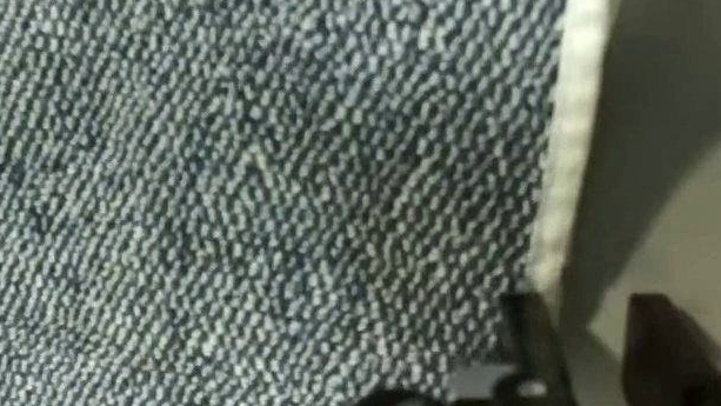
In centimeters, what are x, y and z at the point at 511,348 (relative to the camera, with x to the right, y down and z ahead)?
(2.6, 2.5, 14.5)

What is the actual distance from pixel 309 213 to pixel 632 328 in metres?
0.070

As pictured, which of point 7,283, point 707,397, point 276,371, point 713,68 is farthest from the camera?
point 7,283

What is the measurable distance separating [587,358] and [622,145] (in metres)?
0.047

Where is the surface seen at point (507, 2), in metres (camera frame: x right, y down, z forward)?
(0.028, -0.038, 0.163)

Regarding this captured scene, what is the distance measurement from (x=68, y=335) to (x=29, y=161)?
4.2 cm

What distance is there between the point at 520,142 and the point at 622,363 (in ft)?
0.165

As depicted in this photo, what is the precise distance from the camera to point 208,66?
0.186m

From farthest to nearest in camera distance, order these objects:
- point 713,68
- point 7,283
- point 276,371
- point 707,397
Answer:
point 7,283 > point 276,371 > point 713,68 > point 707,397

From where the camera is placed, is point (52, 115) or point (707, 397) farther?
point (52, 115)

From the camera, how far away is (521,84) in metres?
0.163

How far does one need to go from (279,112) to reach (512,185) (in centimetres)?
5.1

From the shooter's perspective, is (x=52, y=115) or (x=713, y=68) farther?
(x=52, y=115)

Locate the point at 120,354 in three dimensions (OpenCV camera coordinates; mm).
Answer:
(-55, 35, 204)

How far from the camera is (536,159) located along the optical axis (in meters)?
0.164

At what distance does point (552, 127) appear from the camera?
6.30 inches

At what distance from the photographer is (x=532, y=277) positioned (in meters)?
0.167

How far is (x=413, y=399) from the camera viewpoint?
0.119 m

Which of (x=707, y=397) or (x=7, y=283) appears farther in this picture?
(x=7, y=283)

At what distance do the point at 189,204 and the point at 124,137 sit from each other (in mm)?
21

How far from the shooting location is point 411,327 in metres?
0.178

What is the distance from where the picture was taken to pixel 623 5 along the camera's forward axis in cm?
16.8

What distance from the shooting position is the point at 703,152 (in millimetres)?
169
